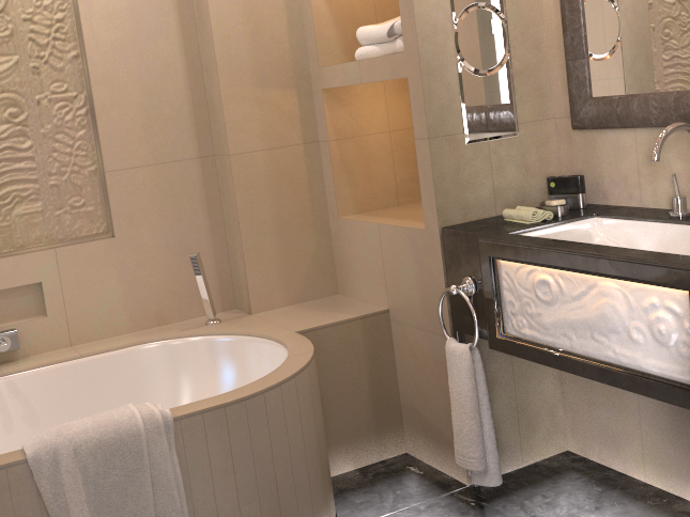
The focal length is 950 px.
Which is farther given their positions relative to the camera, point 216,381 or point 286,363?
point 216,381

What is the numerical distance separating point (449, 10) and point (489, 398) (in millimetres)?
1195

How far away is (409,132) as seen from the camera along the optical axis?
3688 millimetres

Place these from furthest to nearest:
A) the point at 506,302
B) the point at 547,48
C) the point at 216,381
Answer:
the point at 216,381, the point at 547,48, the point at 506,302

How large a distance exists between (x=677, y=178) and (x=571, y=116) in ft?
1.40

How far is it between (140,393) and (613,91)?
1.85m

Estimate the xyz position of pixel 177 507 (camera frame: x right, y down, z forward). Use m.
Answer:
(-0.43, 0.64, 2.45)

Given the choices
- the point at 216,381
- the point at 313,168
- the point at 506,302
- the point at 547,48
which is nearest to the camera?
the point at 506,302

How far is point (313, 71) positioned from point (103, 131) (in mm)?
807

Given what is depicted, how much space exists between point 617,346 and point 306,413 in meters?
0.93

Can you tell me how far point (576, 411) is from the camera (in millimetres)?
3231

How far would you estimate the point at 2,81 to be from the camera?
3205 millimetres

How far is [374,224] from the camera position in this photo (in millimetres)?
3336

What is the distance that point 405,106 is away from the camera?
3.67 meters

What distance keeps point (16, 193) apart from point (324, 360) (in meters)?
1.22

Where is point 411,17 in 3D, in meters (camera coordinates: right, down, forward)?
(0.20, -0.74, 2.88)

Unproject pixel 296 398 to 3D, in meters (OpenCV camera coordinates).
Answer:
(-0.14, 0.40, 2.74)

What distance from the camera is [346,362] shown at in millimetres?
3306

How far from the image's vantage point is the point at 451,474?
321 centimetres

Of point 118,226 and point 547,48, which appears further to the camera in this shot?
point 118,226

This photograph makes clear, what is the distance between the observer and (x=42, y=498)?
233cm

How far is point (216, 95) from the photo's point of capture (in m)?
3.43
